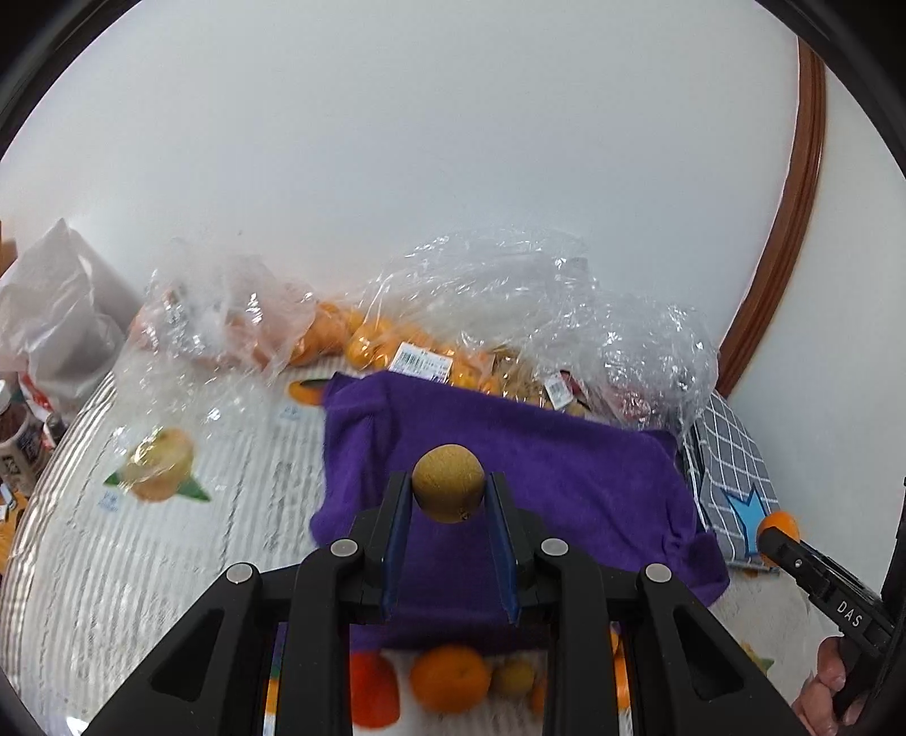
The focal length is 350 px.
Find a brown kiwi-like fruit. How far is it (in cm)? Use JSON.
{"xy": [448, 476], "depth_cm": 11.4}
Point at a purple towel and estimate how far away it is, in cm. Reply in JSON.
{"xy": [605, 489], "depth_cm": 31.1}
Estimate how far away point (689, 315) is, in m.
0.309
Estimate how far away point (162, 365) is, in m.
0.197
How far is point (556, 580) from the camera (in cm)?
7.0
